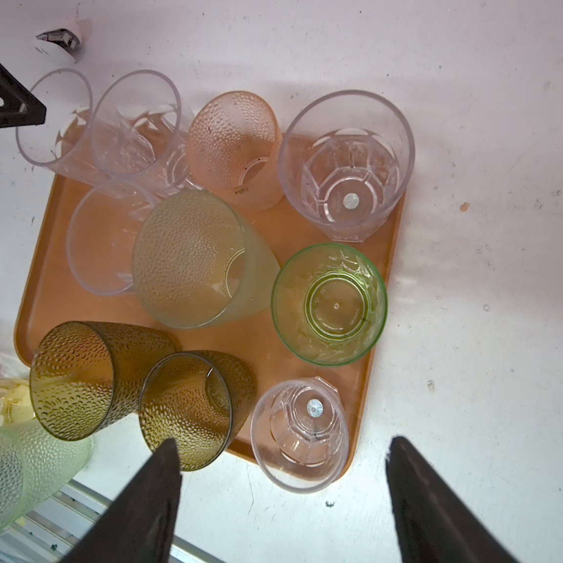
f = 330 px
distance from fingertips to the orange-brown tray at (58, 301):
36.6 centimetres
